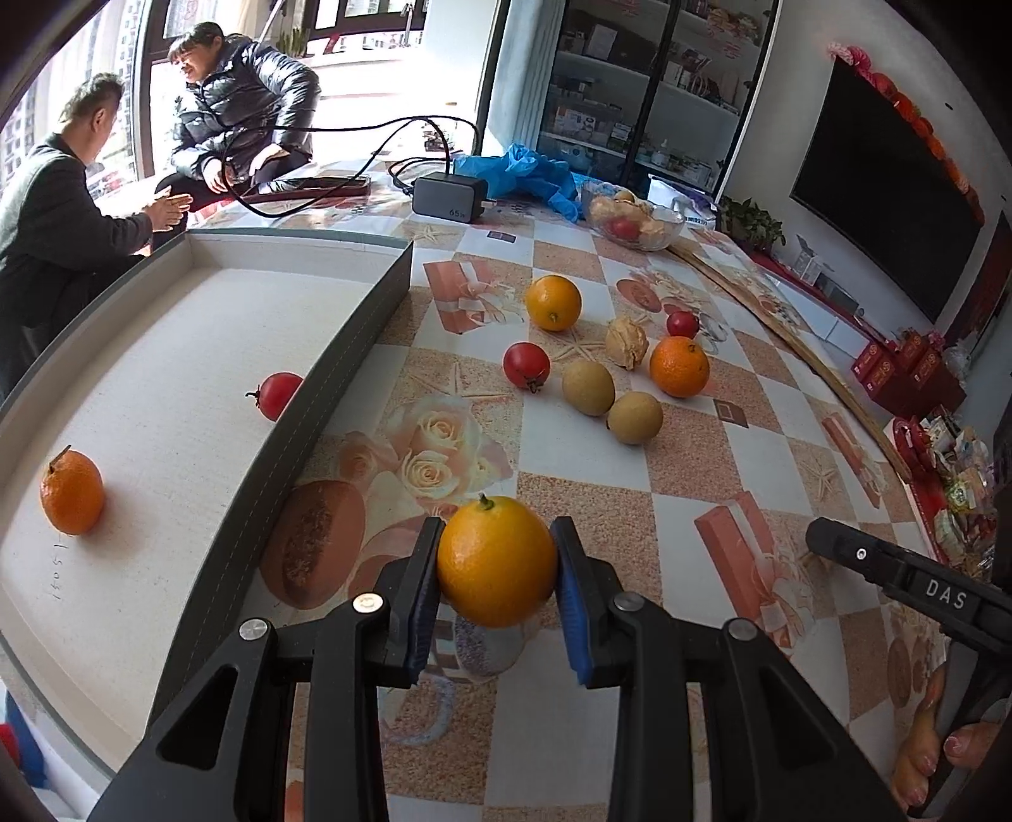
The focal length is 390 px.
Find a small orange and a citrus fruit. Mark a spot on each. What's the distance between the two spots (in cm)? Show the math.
Small orange: at (553, 301), depth: about 21.6 cm
Citrus fruit: at (680, 367), depth: about 20.1 cm
Offset in the image plane: about 8.1 cm
Depth offset = 21.6 - 20.1 = 1.5 cm
Distance = sqrt(offset in the image plane^2 + depth offset^2) = sqrt(8.1^2 + 1.5^2) = 8.2 cm
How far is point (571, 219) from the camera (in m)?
0.396
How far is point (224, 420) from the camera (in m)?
0.149
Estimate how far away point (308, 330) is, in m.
0.197
